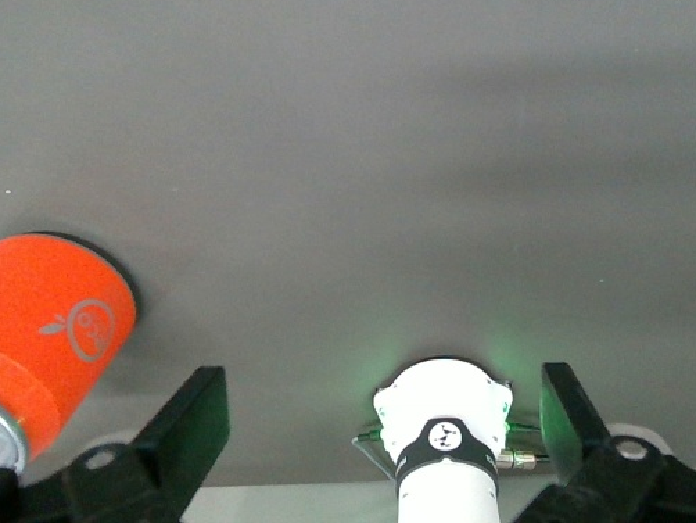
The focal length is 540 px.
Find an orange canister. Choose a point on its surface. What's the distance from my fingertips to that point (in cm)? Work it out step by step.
Where the fingertips would meet: pixel (386, 399), depth ≈ 16.4 cm
Orange canister: pixel (53, 304), depth ≈ 54.6 cm
Forward = object depth - fingertip depth = 54.6 - 16.4 = 38.2 cm
Right of the fingertips ≈ -36.6 cm
Down from the fingertips ≈ 4.9 cm
Total distance = sqrt(forward^2 + right^2 + down^2) = sqrt(38.2^2 + (-36.6)^2 + 4.9^2) = 53.1 cm
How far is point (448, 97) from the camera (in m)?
0.543
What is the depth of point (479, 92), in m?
0.540
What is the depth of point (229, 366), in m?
0.712
